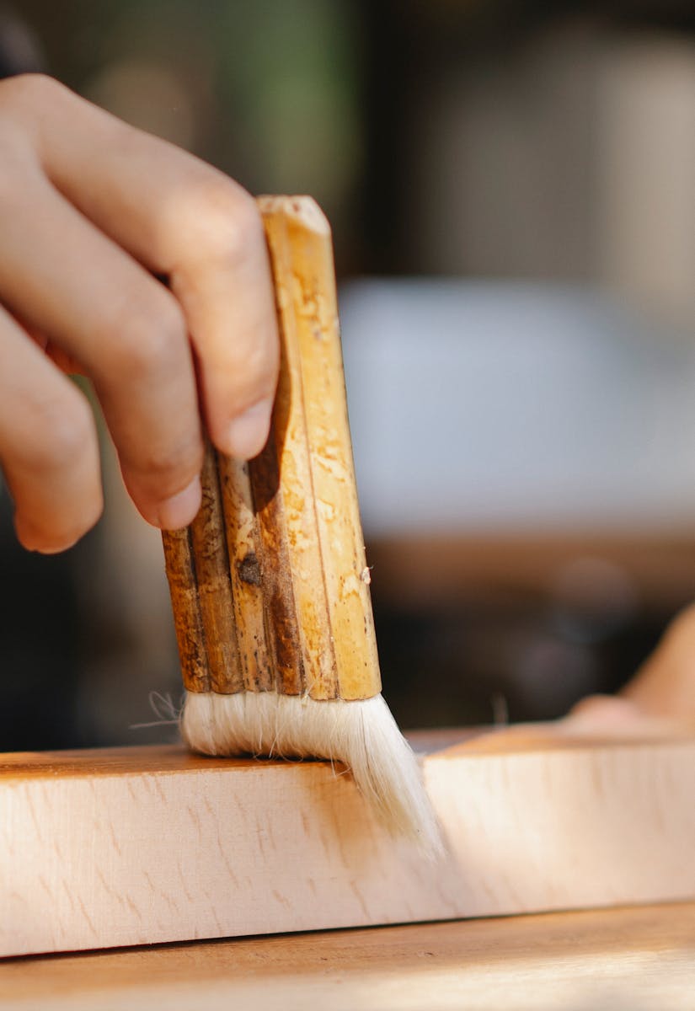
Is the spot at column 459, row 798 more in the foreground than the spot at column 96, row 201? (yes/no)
No.
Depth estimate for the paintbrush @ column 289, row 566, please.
314 mm.
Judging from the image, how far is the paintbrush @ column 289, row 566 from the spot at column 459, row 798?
69 mm.
